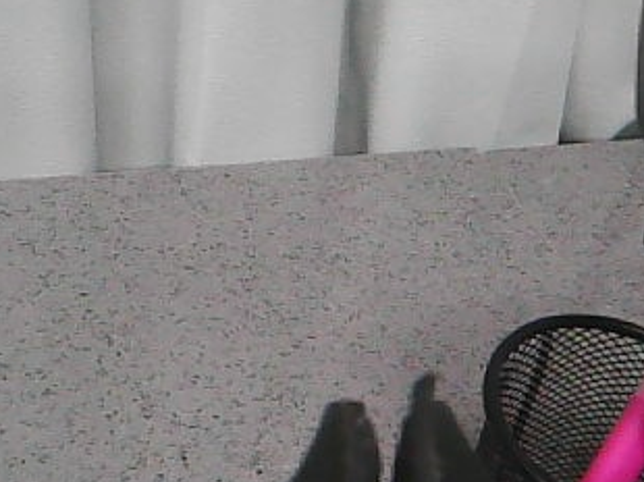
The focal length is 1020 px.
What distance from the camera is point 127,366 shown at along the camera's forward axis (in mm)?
437

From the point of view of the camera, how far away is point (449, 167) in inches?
23.33

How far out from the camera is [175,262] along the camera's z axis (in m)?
0.49

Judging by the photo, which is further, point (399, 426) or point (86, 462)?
point (86, 462)

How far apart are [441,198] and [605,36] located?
16.9cm

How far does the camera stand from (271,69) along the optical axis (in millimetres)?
533

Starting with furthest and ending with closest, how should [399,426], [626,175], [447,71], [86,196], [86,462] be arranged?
[626,175]
[447,71]
[86,196]
[86,462]
[399,426]

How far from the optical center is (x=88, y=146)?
0.53 m

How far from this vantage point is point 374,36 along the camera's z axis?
1.838 ft

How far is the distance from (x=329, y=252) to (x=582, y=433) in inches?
6.90

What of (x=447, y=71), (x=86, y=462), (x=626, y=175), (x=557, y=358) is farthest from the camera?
(x=626, y=175)

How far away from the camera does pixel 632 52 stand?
0.65 m

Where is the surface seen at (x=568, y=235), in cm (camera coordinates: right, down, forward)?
(13.6, -0.3, 55.7)

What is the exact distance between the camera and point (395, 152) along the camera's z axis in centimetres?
59.9

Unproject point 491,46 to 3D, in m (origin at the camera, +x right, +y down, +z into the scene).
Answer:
(0.095, -0.109, 0.562)

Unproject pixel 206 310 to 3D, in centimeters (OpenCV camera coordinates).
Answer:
(-5.2, 3.1, 47.0)

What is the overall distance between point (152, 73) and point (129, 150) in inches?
1.89

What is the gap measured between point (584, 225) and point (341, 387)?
7.83 inches

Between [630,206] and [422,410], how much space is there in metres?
0.51

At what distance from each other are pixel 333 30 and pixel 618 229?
0.20 m

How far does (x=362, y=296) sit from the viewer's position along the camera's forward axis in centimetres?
49.3

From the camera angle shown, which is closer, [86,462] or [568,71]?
[86,462]
